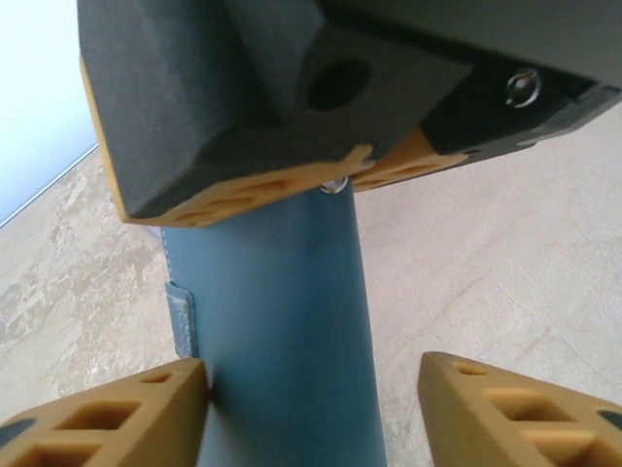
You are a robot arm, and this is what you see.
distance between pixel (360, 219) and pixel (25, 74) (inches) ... 19.0
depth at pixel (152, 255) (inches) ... 13.0
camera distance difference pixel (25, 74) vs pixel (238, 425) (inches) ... 15.4
